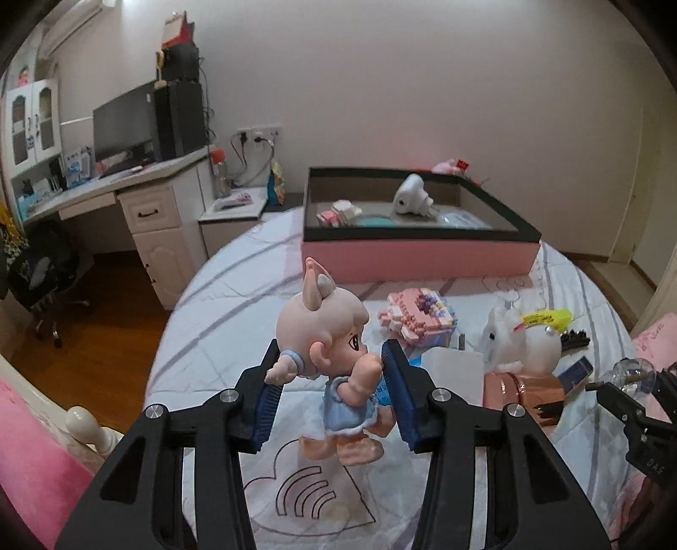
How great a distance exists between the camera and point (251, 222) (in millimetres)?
1079

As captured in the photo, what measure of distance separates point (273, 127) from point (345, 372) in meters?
1.388

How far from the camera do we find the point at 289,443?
126 millimetres

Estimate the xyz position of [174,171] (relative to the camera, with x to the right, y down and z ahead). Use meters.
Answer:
(-0.609, -0.411, 0.812)

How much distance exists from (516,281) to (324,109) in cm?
125.3

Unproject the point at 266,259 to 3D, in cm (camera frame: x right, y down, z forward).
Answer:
(-7.2, -2.1, 27.9)

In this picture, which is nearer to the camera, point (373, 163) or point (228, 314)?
point (228, 314)

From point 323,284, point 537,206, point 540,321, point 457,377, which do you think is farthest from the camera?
point 537,206

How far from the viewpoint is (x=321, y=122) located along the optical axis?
116.9 centimetres

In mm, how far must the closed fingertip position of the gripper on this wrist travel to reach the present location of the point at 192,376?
108

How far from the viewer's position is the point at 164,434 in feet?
0.173

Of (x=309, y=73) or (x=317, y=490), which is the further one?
(x=309, y=73)

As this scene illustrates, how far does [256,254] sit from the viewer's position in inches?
11.32

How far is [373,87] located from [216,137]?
875 millimetres

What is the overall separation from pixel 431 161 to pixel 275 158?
0.867 m

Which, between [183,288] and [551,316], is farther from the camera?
[183,288]

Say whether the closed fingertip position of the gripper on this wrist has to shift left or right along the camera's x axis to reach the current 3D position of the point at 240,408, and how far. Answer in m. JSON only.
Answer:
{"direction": "left", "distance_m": 0.028}

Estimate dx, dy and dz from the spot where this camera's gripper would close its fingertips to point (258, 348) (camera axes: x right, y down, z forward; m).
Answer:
(-0.054, 0.017, 0.052)

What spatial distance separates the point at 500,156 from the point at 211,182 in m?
1.696

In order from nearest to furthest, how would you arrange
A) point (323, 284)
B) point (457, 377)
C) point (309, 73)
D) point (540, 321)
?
1. point (323, 284)
2. point (457, 377)
3. point (540, 321)
4. point (309, 73)

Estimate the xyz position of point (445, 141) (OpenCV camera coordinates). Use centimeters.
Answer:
(63.8, -77.1, 122.8)

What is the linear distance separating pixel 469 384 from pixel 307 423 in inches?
3.85

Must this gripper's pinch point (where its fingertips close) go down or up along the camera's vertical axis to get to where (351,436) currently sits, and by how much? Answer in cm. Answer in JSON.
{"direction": "down", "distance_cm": 2.2}

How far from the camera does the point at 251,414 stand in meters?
0.068

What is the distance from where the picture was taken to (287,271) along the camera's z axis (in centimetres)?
26.2

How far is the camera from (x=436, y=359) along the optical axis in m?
0.137

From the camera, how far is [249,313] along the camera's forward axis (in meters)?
0.211
